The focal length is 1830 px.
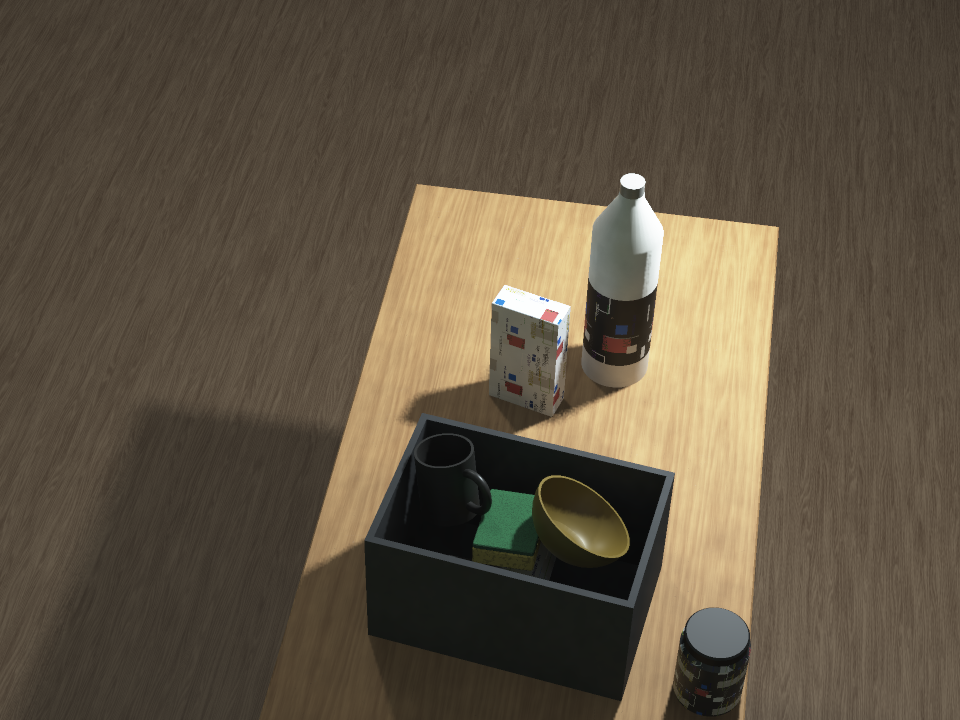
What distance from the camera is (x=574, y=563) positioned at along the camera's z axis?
6.523ft

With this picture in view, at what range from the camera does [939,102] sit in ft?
13.500

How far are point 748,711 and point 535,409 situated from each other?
0.861 meters

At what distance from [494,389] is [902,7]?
2.419 metres

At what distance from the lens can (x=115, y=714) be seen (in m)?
2.921

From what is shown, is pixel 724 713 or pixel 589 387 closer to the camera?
pixel 724 713

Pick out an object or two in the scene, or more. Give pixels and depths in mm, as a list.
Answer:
- box (528,350): 2284 mm
- mug (449,480): 2031 mm

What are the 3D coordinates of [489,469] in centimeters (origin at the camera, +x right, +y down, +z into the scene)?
(1.1, 12.8, 213.5)

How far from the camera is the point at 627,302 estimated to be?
2.280m

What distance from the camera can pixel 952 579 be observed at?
3.148 meters

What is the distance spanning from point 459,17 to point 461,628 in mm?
2534

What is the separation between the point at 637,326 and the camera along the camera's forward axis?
7.598 feet

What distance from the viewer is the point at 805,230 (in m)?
3.793

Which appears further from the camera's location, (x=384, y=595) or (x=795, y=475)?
(x=795, y=475)

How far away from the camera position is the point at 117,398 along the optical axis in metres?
3.414

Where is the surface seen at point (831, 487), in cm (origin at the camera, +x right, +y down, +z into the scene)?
(63.4, 23.0, 329.2)

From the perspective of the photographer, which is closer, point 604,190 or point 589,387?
point 589,387

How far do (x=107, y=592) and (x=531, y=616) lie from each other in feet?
4.300
